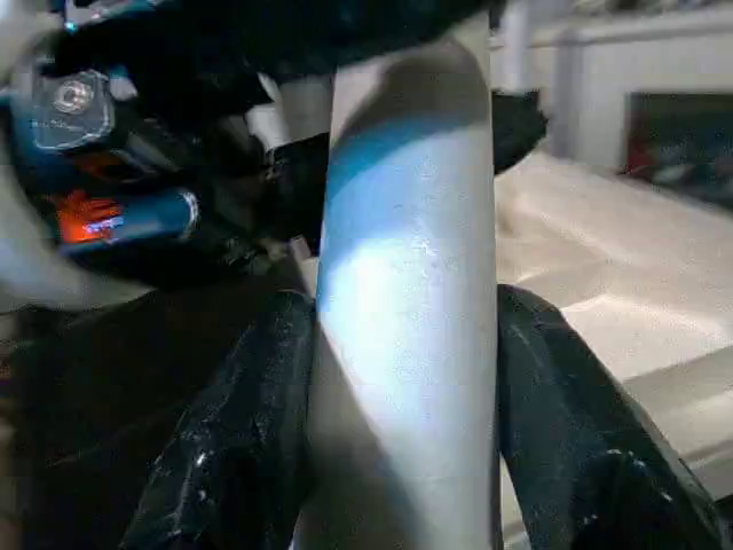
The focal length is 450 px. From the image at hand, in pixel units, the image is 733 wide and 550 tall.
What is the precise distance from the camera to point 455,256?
0.088m

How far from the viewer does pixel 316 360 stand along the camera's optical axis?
0.089 m

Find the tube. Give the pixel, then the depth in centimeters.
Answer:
(408, 311), 8.5 centimeters

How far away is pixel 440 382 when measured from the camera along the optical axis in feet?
0.267

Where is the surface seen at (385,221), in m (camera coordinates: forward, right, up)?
(0.091, 0.004, 0.011)

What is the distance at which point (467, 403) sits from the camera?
0.082 metres

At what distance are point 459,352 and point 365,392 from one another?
1.9 cm

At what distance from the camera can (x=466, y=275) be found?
0.088 m

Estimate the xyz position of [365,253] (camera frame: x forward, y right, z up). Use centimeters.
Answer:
(9.1, 0.0, 0.5)

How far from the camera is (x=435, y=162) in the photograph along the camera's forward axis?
0.093m

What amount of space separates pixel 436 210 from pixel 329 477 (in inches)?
2.14

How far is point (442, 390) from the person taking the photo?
81 millimetres

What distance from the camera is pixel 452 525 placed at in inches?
3.06
